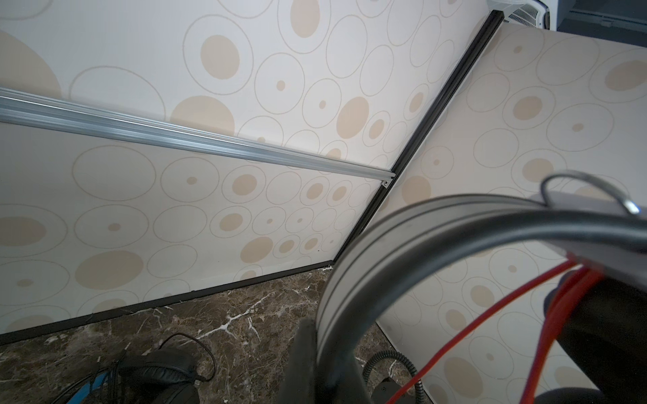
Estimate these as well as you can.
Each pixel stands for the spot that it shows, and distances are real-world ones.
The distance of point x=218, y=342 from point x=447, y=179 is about 78.6 centimetres.
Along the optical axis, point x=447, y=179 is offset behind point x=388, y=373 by 67.0 centimetres.
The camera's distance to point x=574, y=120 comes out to 53.8 centimetres.
